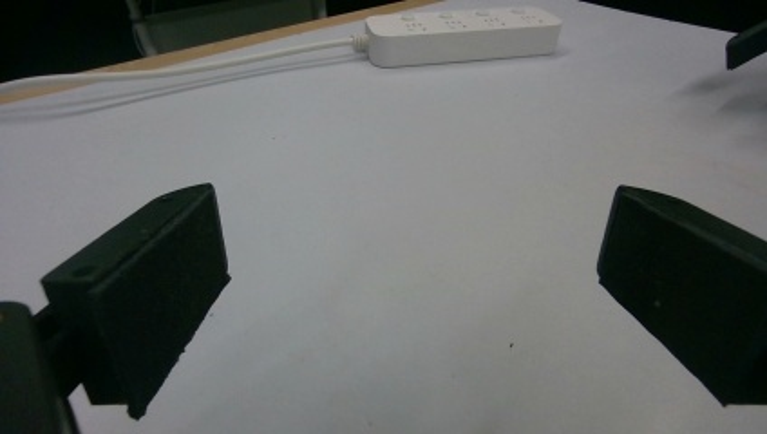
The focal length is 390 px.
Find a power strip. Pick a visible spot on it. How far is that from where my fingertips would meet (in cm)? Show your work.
Where the fingertips would meet: at (418, 224), depth: about 11.2 cm
Power strip: at (422, 38), depth: about 37.8 cm
Ahead = object depth - fingertip depth = 37.8 - 11.2 = 26.6 cm
Right of the fingertips: about 2.7 cm
Down from the fingertips: about -17.4 cm
Straight-line distance = sqrt(ahead^2 + right^2 + down^2) = sqrt(26.6^2 + 2.7^2 + (-17.4)^2) = 31.9 cm
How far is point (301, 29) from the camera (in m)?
0.51
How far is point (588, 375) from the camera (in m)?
0.16
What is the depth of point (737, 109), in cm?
33.1
